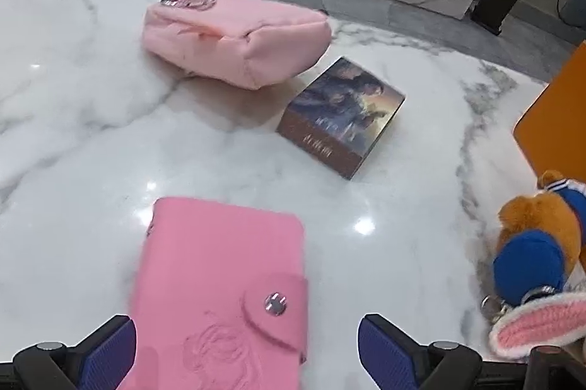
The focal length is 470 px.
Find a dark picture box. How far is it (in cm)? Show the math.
Pixel: (342, 116)
Edge pixels: (303, 89), (378, 139)
Size in the image = √((378 - 303)² + (139 - 89)²) = 90 px
Real size ≈ 5.8 cm
Distance from the camera = focal length · real size / size in the image = 470 · 5.8 / 90 = 30.3 cm
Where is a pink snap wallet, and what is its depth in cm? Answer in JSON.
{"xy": [219, 312], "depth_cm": 19.7}
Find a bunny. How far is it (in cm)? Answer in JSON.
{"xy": [582, 309], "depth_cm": 19.6}
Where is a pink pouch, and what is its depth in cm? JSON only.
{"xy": [235, 38], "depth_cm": 24.4}
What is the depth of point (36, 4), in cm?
32.4
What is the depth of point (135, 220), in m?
0.238
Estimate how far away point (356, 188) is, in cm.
29.1
